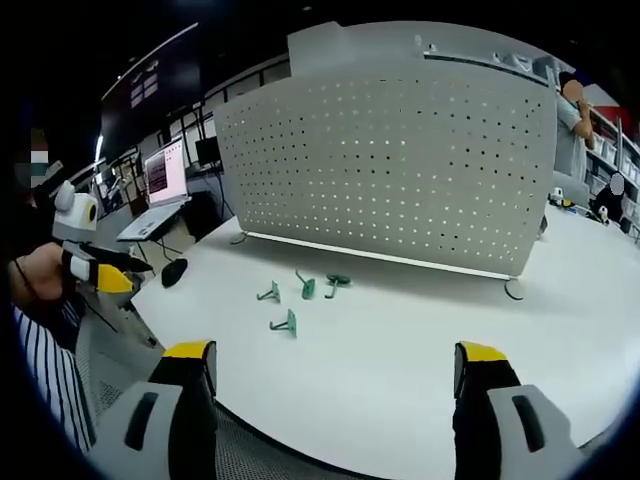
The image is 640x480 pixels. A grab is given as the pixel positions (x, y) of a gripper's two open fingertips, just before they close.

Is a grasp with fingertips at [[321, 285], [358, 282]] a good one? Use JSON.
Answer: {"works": true}

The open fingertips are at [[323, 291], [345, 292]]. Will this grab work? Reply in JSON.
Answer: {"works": true}

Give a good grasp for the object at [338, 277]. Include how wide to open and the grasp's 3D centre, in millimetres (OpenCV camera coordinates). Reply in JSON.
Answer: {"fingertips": [[323, 285], [356, 282]], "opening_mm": 59, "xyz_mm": [12, 69, 376]}

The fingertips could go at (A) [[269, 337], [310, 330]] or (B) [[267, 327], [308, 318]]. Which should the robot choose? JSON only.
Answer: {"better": "B", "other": "slips"}

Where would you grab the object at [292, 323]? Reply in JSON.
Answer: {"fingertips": [[268, 327], [307, 318]]}

